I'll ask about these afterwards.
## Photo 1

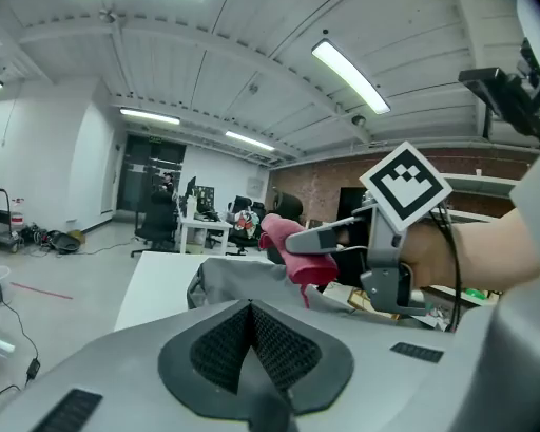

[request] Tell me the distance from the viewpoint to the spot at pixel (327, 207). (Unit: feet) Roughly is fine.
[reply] It's about 12 feet away.
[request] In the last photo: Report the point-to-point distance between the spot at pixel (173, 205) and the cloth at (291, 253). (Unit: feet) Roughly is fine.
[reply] About 9 feet apart.
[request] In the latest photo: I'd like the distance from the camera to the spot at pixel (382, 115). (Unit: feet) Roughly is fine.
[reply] I'd say 7 feet.
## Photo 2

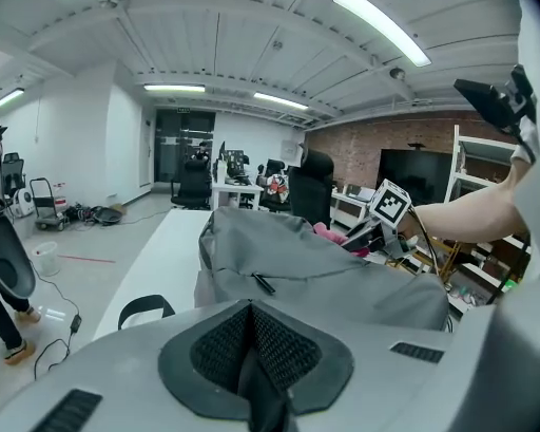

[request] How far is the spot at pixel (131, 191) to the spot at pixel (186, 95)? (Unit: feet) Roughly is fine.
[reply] Around 9 feet.
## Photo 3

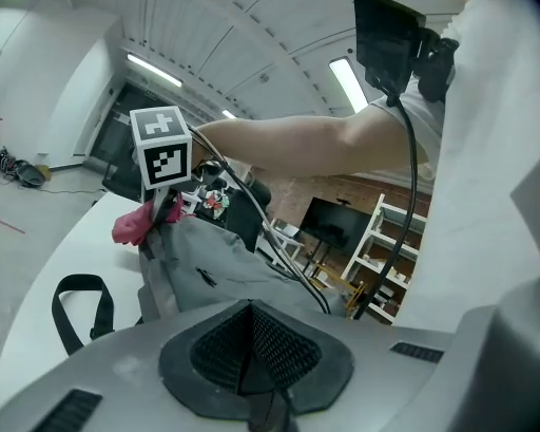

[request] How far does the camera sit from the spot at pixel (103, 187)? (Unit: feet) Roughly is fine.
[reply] It's roughly 7 feet from the lens.
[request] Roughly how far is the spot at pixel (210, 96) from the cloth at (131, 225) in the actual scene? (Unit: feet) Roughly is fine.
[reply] 13 feet
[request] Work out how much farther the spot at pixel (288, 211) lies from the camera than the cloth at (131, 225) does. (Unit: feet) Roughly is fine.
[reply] Just about 13 feet.
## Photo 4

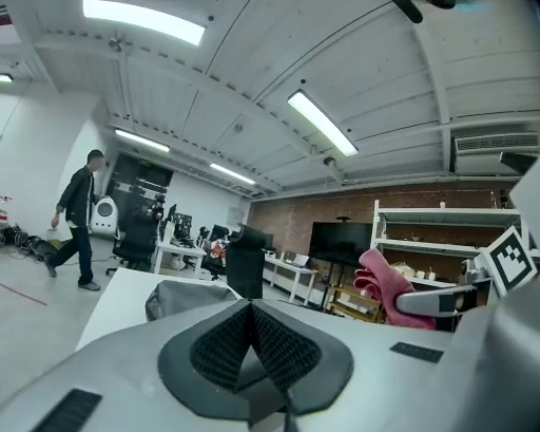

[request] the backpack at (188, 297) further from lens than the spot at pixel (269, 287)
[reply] no
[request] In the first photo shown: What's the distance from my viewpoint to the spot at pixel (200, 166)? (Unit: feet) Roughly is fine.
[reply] I'd estimate 15 feet.
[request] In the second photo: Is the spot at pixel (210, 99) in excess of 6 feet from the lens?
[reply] yes
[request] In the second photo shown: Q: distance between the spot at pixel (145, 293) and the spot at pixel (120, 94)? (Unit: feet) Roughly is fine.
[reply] Close to 12 feet.
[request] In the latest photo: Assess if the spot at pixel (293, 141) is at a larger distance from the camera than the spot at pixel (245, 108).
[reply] yes
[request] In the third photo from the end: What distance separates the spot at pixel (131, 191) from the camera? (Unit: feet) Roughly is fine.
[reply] The spot at pixel (131, 191) sits about 9 feet away.
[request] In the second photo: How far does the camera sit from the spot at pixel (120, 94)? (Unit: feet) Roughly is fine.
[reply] 6 feet, roughly.
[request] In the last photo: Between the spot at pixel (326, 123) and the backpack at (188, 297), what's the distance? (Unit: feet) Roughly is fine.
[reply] It comes to 7 feet.
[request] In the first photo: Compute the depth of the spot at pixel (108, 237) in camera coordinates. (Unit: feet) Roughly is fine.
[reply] About 7 feet from the camera.
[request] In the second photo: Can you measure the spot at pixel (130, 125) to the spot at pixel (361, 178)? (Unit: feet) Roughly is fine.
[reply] Close to 17 feet.
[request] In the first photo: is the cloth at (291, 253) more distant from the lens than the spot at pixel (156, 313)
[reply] no
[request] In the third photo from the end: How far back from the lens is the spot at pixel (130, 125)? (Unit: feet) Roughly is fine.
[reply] Somewhere near 8 feet.
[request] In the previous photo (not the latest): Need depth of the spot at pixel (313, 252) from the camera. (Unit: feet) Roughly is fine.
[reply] About 10 feet.
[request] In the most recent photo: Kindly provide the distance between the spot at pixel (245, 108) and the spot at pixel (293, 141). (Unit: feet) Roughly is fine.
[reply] Around 3 feet.
